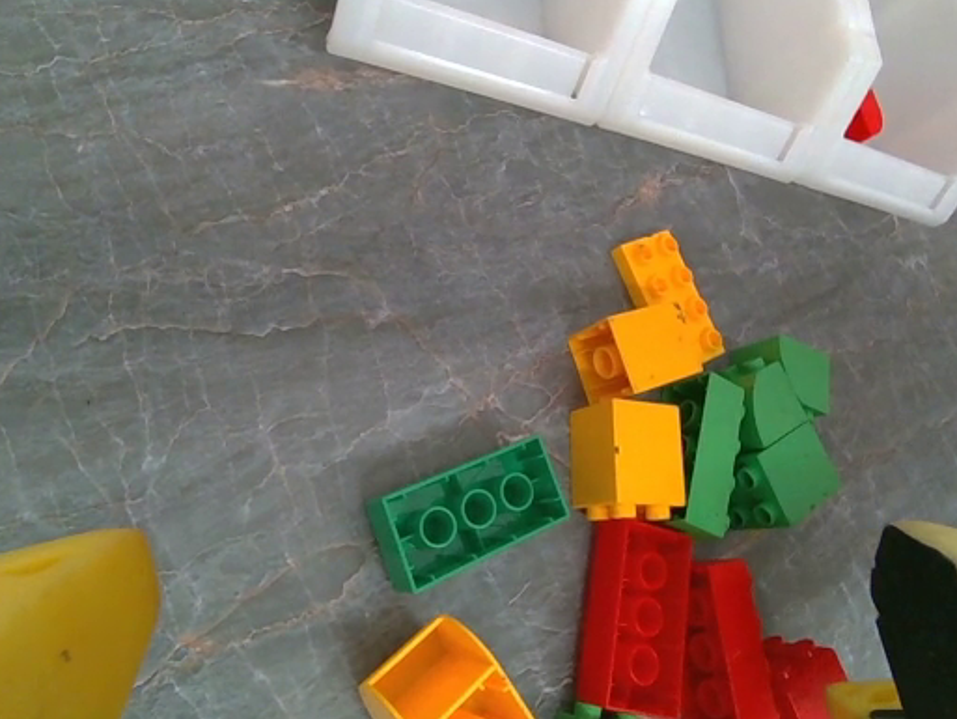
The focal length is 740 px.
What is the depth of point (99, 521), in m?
0.217
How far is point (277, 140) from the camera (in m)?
0.282
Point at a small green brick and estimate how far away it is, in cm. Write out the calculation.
Pixel: (709, 402)
Opposite edges: (703, 376), (703, 536)
Apparent span = 536 - 376 = 160 px
Physical span ≈ 6.5 cm
Distance from the camera = focal length · physical span / apparent span = 740 · 6.5 / 160 = 30.1 cm
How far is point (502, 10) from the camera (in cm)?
35.5
